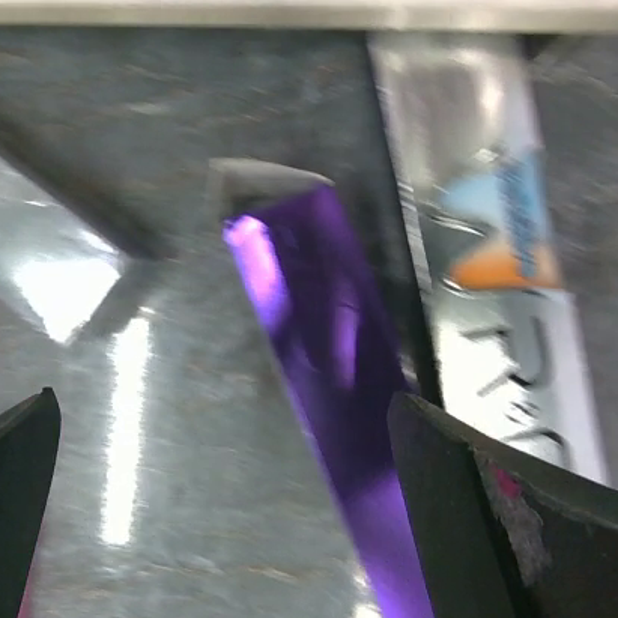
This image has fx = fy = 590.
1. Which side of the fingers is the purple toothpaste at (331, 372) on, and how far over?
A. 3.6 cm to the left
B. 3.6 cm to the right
B.
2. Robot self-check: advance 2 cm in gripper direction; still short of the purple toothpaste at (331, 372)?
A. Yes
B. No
A.
